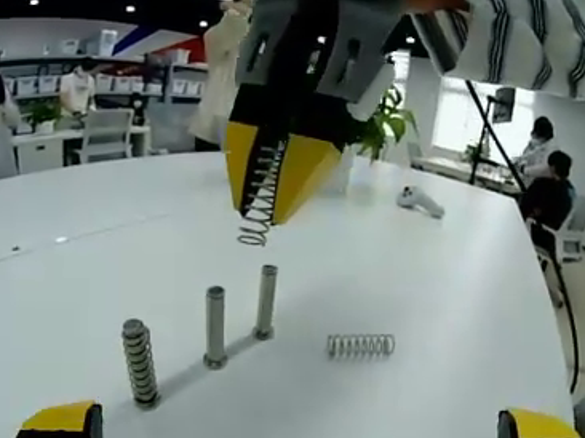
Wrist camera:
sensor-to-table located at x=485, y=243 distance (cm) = 59.1
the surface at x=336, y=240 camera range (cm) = 49.1
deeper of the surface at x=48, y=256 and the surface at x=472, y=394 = surface at x=48, y=256
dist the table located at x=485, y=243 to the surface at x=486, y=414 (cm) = 48.8
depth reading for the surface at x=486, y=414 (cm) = 17.9
